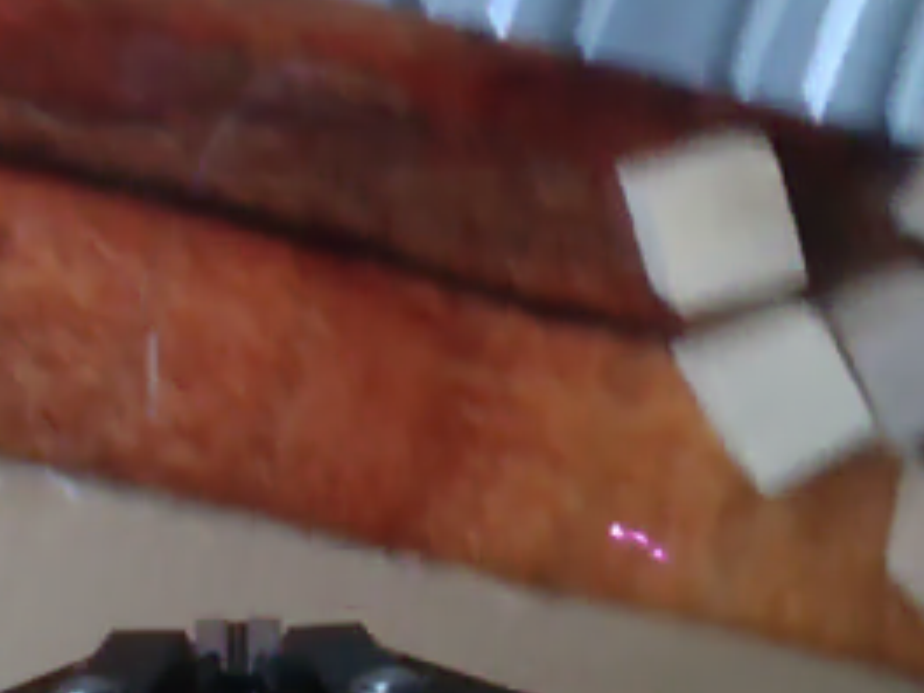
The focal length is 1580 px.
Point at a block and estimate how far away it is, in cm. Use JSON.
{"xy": [712, 208], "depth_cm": 36.3}
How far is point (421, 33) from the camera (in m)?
0.39
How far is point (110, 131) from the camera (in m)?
0.39
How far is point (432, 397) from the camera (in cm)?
39.7
